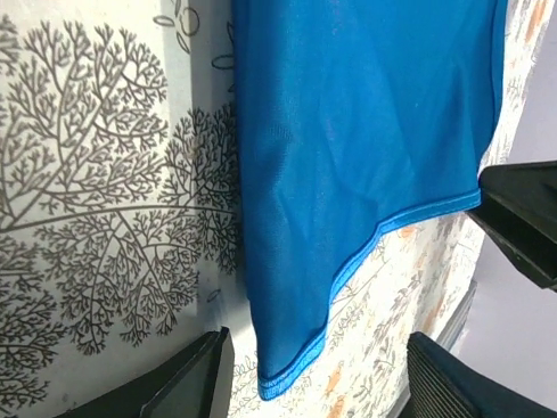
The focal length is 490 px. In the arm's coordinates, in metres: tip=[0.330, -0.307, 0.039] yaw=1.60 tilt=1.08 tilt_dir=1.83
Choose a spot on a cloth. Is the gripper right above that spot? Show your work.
Cloth: pixel (369, 73)
Where the gripper would land: (296, 328)
Error right in the image ≈ 0.070 m
Error up in the image ≈ 0.057 m
Image right, in the arm's axes = (cos(yaw), sin(yaw)) = (cos(1.60), sin(1.60)) = (-0.029, 1.000)
Image up, in the arm's axes = (-sin(yaw), cos(yaw)) = (-1.000, -0.029)
Move = error right * image right + error up * image up = 0.070 * (-0.029, 1.000) + 0.057 * (-1.000, -0.029) = (-0.059, 0.068) m
Goal = tip + move = (0.330, -0.307) + (-0.059, 0.068) = (0.271, -0.239) m
Length of the move = sqrt((-0.059)^2 + 0.068^2) = 0.090 m
Lined up (within 0.02 m)? 0.090 >= 0.02, so no
